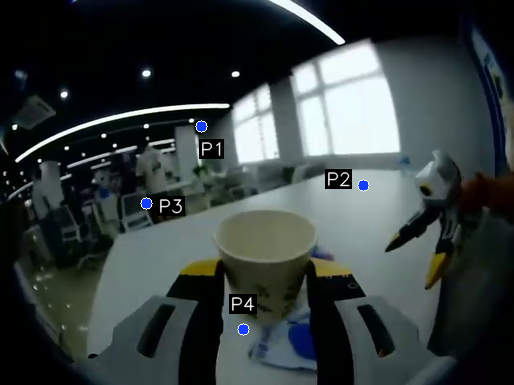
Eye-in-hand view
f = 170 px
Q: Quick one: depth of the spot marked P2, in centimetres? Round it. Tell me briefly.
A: The depth of the spot marked P2 is 111 centimeters.
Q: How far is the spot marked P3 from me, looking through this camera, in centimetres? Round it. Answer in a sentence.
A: The distance from the camera to the spot marked P3 comes out to 213 centimeters.
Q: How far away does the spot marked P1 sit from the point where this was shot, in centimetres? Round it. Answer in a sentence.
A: The distance between the lens and the spot marked P1 is 571 centimeters.
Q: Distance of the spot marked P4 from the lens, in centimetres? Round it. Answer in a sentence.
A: The spot marked P4 has a depth from the camera of 23 centimeters.
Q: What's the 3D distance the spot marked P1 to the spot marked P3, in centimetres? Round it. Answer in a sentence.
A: The direct distance between the spot marked P1 and the spot marked P3 works out to 441 centimeters.
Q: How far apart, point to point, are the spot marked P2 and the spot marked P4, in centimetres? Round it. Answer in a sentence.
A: A straight line from the spot marked P2 to the spot marked P4 would be 121 centimeters long.
